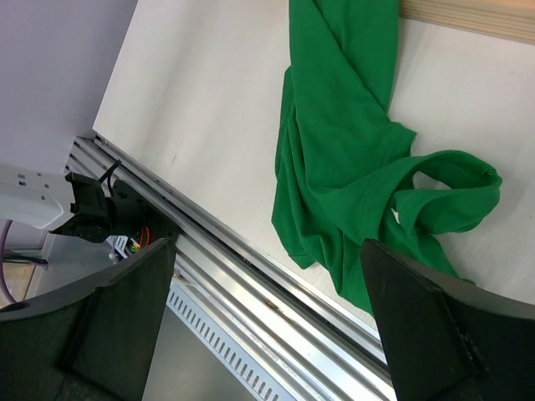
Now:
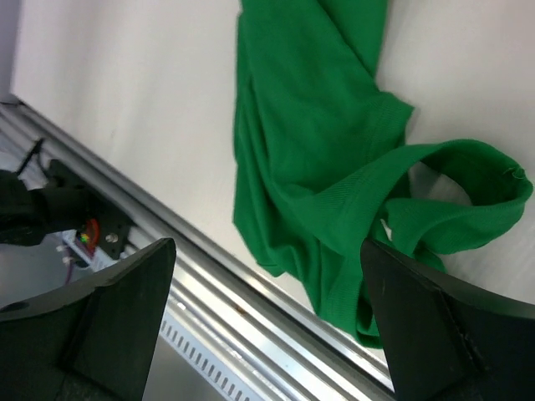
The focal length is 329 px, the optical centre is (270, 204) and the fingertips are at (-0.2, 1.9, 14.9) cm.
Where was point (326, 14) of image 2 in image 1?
[351, 68]
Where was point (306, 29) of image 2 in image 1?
[337, 77]
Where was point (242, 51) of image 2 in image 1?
[290, 91]
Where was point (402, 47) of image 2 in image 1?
[407, 91]
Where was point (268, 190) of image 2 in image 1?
[303, 194]
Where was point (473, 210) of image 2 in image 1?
[458, 192]
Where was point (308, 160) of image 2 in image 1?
[335, 170]
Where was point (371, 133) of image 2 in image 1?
[384, 150]
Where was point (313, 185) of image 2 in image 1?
[338, 186]
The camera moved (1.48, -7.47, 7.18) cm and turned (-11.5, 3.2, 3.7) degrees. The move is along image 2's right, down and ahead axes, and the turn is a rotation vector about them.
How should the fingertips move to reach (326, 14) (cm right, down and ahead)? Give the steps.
Match in image 1: (351, 68)
Lens distortion: small
Corrected for the turn = (351, 68) rotated by (11.5, -3.2, -3.7) degrees = (328, -20)
Disparity in y = -20 - 14 = -34 px
Pixels from centre = -20 - 204 = -224 px
Depth = (focal length * move down - pixels from centre * move ahead) / disparity = (329 * (-7.47) - (-224) * 7.18) / (-34) = (-2457.63 - (-1608.32)) / (-34) = -849.31 / (-34) = 25.0 cm
Right of the camera ~ 4.3 cm
Down from the camera ~ -14.6 cm
From the fingertips = (right, down, depth) - fingertips = (4.3, -14.6, 25.0) - (-0.2, 1.9, 14.9) = (4.5, -16.5, 10.1) cm
Is that point where the fingertips would close? no
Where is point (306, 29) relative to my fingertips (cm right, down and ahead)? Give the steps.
Match in image 1: (337, 77)
Lens distortion: small
Corrected for the turn = (337, 77) rotated by (11.5, -3.2, -3.7) degrees = (313, -9)
Disparity in y = -9 - 29 = -38 px
Pixels from centre = -9 - 204 = -213 px
Depth = (focal length * move down - pixels from centre * move ahead) / disparity = (329 * (-7.47) - (-213) * 7.18) / (-38) = (-2457.63 - (-1529.34)) / (-38) = -928.29 / (-38) = 24.4 cm
Right of the camera ~ 2.7 cm
Down from the camera ~ -13.1 cm
From the fingertips = (right, down, depth) - fingertips = (2.7, -13.1, 24.4) - (-0.2, 1.9, 14.9) = (2.9, -15.0, 9.5) cm
Is that point where the fingertips would close? no
